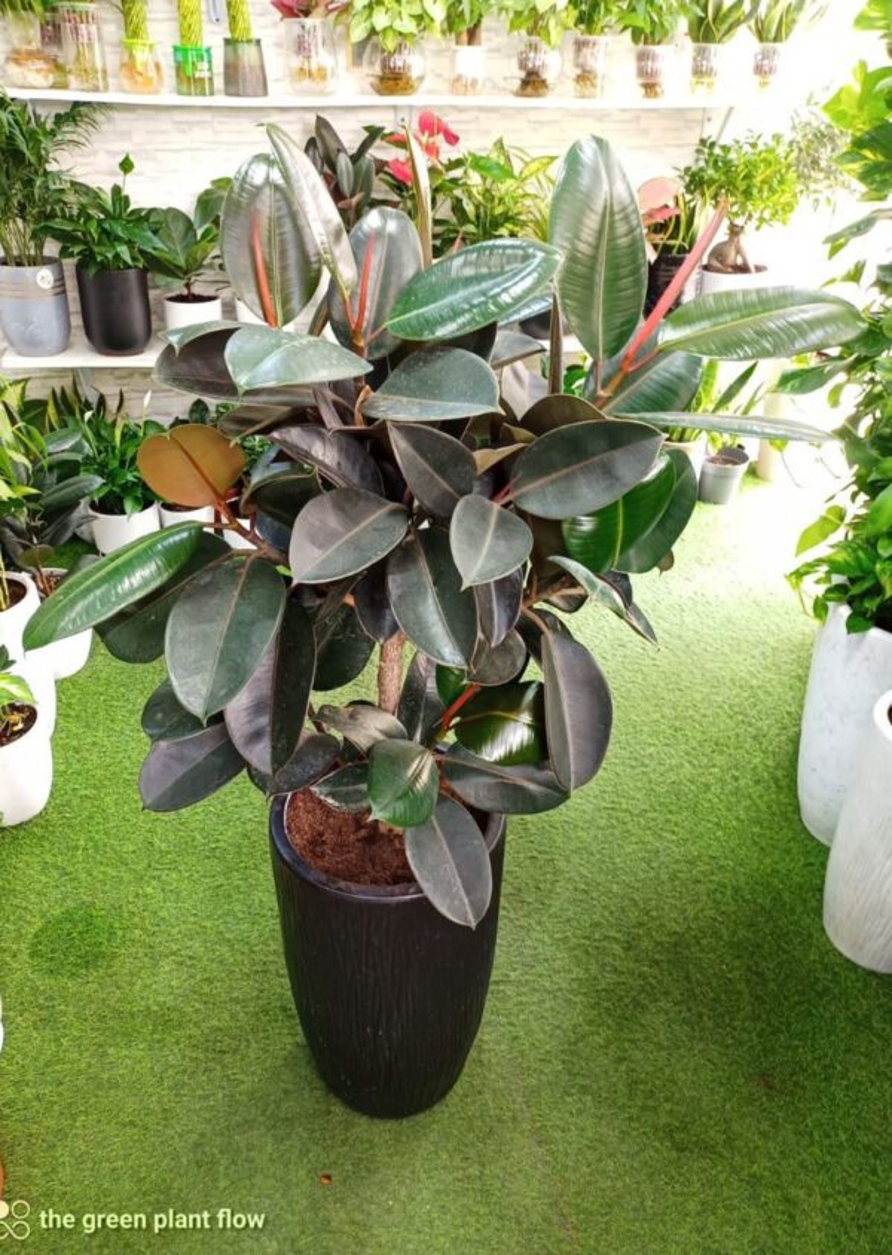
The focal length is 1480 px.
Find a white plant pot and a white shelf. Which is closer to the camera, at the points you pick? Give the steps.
White plant pot: pixel (63, 649), depth ~ 314.3 cm
White shelf: pixel (376, 100), depth ~ 348.6 cm
Compare the depths: 314.3 < 348.6
Closer to the camera: white plant pot
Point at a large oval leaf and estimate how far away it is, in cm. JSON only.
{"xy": [596, 246], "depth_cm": 168.9}
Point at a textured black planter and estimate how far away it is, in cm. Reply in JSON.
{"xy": [382, 979], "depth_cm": 209.0}
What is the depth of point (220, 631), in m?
1.696
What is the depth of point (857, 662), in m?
2.613
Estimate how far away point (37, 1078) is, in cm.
232.7
